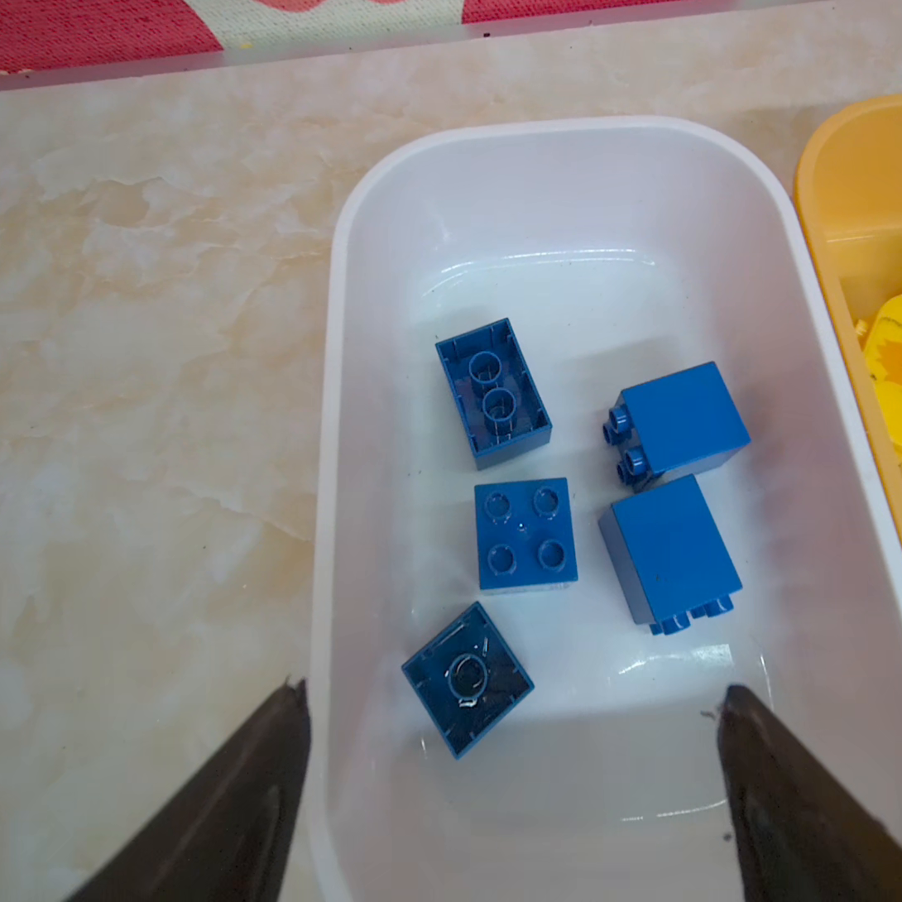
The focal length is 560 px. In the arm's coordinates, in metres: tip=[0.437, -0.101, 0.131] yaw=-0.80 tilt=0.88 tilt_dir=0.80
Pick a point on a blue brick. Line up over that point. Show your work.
Blue brick: at (466, 676)
Where the gripper would land: (517, 685)
Gap right in the image ≈ -0.018 m
Gap up in the image ≈ 0.003 m
Image right, in the arm's axes = (cos(yaw), sin(yaw)) = (cos(-0.80), sin(-0.80)) = (0.697, -0.717)
Image up, in the arm's axes = (-sin(yaw), cos(yaw)) = (0.717, 0.697)
Move = gap right · image right + gap up · image up = -0.018 · (0.697, -0.717) + 0.003 · (0.717, 0.697) = (-0.010, 0.015) m
Goal = tip + move = (0.437, -0.101) + (-0.010, 0.015) = (0.427, -0.086) m
Length of the move = √((-0.010)² + 0.015²) = 0.018 m
Lined up to begin with (within 0.02 m)? 0.018 < 0.02, so yes
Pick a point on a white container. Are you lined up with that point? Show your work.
White container: at (609, 231)
Where the gripper would land: (517, 685)
Gap right in the image ≈ 0.043 m
Gap up in the image ≈ 0.174 m
Image right, in the arm's axes = (cos(yaw), sin(yaw)) = (cos(-0.80), sin(-0.80)) = (0.697, -0.717)
Image up, in the arm's axes = (-sin(yaw), cos(yaw)) = (0.717, 0.697)
Move = gap right · image right + gap up · image up = 0.043 · (0.697, -0.717) + 0.174 · (0.717, 0.697) = (0.155, 0.090) m
Goal = tip + move = (0.437, -0.101) + (0.155, 0.090) = (0.592, -0.011) m
Length of the move = √(0.155² + 0.090²) = 0.179 m
Lined up (within 0.02 m)? 0.179 ≥ 0.02, so no
